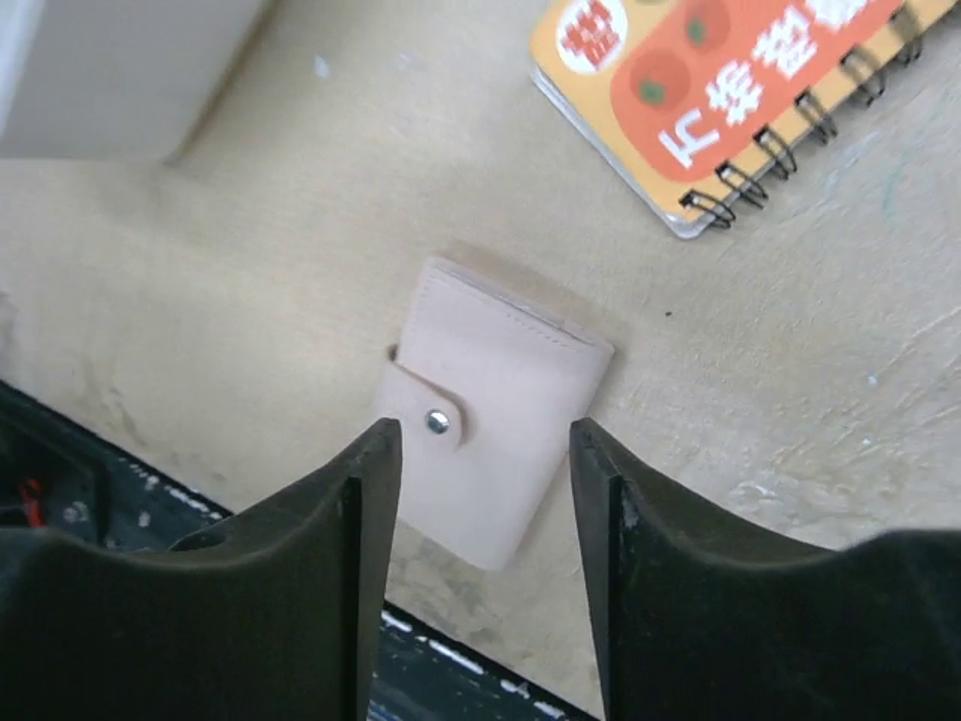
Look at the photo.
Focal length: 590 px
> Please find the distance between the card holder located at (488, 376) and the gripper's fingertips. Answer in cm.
My estimate: 6.2 centimeters.
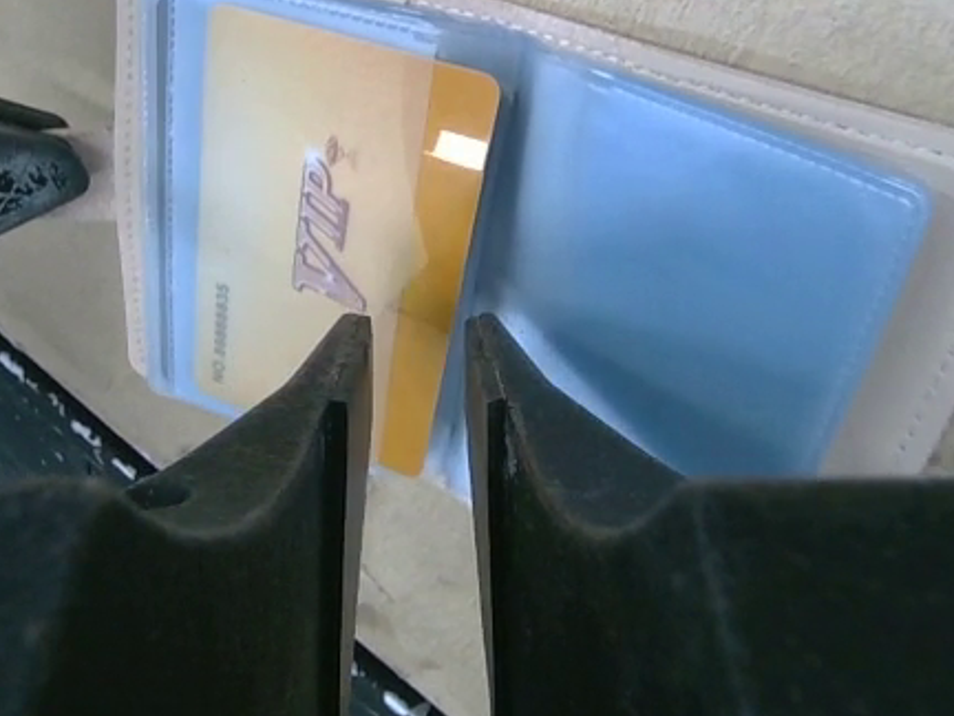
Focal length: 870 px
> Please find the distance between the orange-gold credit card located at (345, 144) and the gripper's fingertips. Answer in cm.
My estimate: 3.6 centimeters.
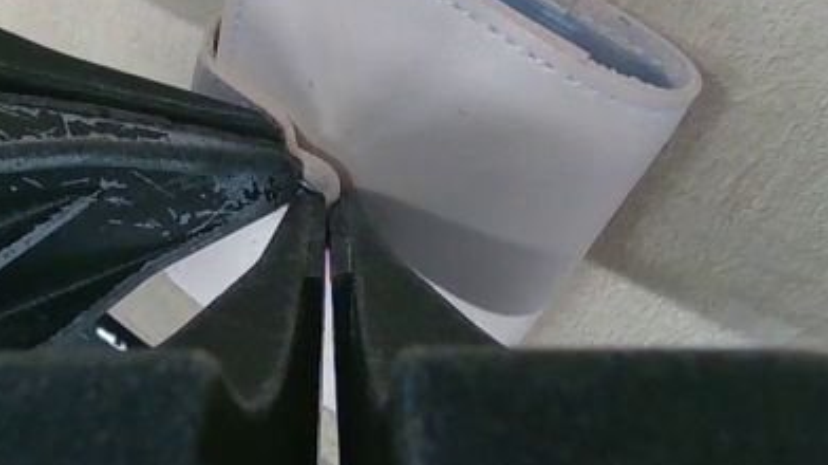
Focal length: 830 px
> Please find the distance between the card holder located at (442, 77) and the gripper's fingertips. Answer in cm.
My estimate: 3.8 centimeters.
